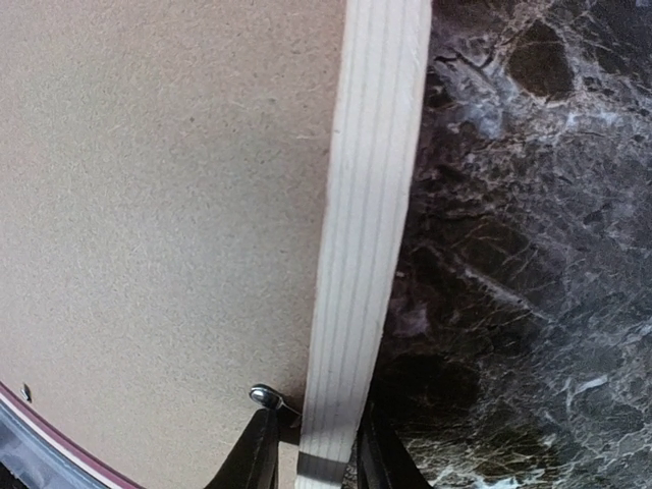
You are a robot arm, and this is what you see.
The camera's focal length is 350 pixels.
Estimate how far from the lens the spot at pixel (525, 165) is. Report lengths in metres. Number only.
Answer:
0.066
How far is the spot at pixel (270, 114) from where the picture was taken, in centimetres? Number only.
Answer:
7.5
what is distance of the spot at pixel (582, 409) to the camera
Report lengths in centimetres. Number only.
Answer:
7.8
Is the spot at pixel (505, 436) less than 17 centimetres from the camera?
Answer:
Yep.
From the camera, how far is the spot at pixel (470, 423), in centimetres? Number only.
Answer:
9.0
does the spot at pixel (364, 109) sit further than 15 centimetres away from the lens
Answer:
Nope.
